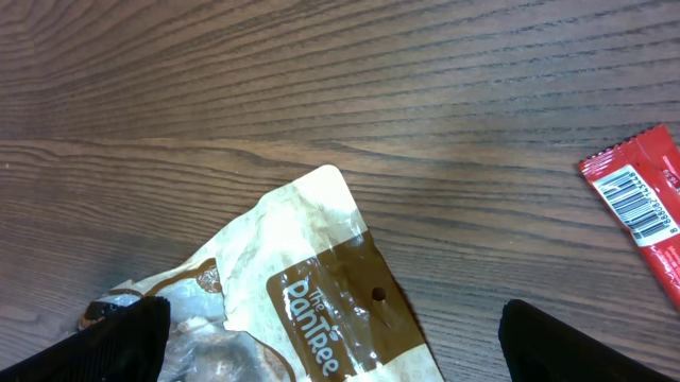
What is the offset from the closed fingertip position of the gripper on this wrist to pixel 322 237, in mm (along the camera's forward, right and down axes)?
(100, -8, -8)

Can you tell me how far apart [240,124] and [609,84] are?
192 mm

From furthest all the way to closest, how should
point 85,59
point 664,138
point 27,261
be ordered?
1. point 27,261
2. point 85,59
3. point 664,138

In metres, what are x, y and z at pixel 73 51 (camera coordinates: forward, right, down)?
(0.263, -0.203, -0.107)

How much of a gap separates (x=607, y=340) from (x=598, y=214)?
60 mm

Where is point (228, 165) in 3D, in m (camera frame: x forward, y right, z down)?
(0.224, -0.070, -0.016)

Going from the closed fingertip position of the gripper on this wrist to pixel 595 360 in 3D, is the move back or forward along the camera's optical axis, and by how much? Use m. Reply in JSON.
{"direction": "back", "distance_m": 0.033}

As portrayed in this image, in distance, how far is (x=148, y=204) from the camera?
0.830ft

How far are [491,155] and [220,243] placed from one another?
17.3 centimetres

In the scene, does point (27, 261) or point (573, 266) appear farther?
point (27, 261)

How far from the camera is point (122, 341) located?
75mm

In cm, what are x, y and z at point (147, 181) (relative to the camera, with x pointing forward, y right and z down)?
(25.1, -13.9, -0.5)

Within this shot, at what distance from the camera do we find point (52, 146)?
285mm

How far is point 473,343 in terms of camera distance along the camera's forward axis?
0.18 meters

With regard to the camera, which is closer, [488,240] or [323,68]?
[488,240]

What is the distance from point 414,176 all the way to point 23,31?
337 millimetres

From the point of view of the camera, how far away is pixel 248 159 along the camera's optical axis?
0.715 ft

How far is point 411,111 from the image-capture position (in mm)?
179

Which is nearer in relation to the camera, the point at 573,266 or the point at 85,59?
the point at 573,266

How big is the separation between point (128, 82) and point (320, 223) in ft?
0.59

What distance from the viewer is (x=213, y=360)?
8.69 inches

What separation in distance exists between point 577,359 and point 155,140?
0.848 ft

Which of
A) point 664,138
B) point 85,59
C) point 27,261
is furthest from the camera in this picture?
point 27,261

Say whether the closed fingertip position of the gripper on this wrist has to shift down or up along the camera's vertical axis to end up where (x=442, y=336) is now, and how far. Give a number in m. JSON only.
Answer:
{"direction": "down", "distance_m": 0.046}

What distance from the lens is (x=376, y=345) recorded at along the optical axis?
188mm

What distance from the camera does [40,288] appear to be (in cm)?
31.4

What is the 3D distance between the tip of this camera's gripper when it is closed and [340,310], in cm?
10.0
